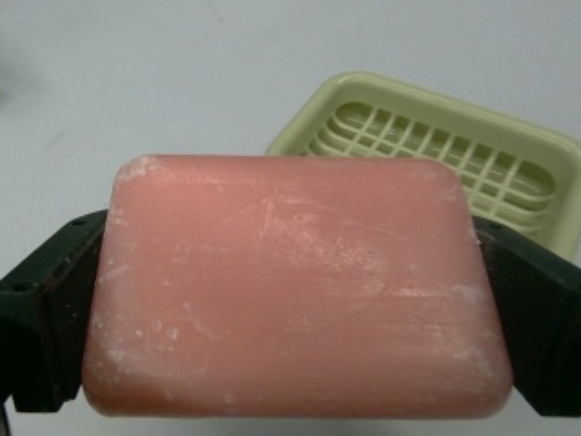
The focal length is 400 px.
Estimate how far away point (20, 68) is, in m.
0.296
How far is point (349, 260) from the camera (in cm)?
7.1
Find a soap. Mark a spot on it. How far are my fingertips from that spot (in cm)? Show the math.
Where the fingertips would meet: pixel (279, 240), depth ≈ 11.2 cm
Soap: pixel (295, 302), depth ≈ 6.8 cm
Ahead = object depth - fingertip depth = 6.8 - 11.2 = -4.4 cm
Right of the fingertips ≈ -0.1 cm
Down from the fingertips ≈ 0.8 cm
Straight-line distance = sqrt(ahead^2 + right^2 + down^2) = sqrt((-4.4)^2 + (-0.1)^2 + 0.8^2) = 4.5 cm
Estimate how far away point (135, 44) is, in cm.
29.4
